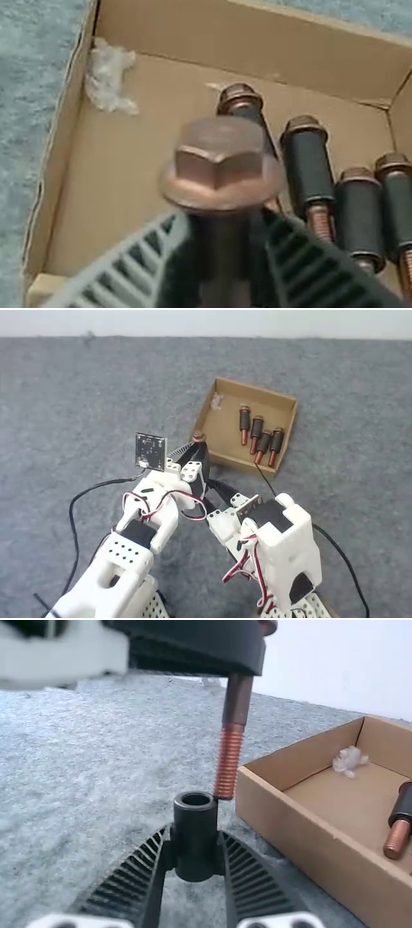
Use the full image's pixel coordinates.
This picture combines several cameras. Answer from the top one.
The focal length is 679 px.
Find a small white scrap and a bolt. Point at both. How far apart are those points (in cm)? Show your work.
Small white scrap: pixel (109, 74), depth ~ 28.5 cm
Bolt: pixel (223, 175), depth ~ 10.9 cm
Gap across the image ~ 7.1 cm
Depth gap = 28.5 - 10.9 = 17.6 cm
Distance = sqrt(gap across the image**2 + depth gap**2) = sqrt(7.1**2 + 17.6**2) = 19.0 cm
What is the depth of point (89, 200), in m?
0.253
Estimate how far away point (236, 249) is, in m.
0.118
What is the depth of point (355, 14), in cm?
40.6
